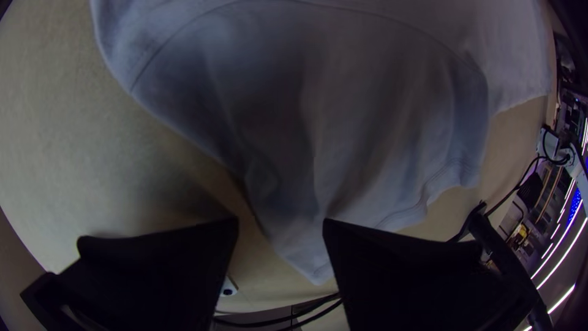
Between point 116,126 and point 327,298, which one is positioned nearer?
point 116,126

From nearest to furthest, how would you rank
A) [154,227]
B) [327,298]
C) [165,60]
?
1. [165,60]
2. [154,227]
3. [327,298]

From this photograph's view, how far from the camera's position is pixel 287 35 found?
0.226ft

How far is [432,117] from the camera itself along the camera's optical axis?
10.1cm

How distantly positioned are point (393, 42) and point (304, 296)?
0.678 ft

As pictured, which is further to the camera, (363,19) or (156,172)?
(156,172)

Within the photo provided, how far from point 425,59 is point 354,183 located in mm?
82

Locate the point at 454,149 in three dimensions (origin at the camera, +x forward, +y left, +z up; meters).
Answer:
(0.111, -0.122, 0.013)

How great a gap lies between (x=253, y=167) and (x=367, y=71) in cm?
6.9

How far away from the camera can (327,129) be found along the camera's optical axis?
0.311ft

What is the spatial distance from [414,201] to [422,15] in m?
0.122

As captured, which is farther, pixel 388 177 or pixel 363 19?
pixel 388 177

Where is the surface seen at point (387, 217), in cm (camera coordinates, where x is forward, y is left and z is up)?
(13.1, -7.4, -3.4)

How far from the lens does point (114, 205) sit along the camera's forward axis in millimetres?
96

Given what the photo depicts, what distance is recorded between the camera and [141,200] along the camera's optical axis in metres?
0.098

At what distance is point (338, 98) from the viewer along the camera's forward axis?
8.9 centimetres

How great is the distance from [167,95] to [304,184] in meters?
0.073

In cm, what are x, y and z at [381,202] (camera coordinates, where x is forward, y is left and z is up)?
(12.3, -6.4, -2.2)

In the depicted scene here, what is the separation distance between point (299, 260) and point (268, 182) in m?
0.068

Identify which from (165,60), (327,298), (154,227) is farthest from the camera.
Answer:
(327,298)

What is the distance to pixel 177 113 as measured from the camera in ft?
0.252

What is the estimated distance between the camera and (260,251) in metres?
0.130

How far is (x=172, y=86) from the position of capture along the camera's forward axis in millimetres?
70
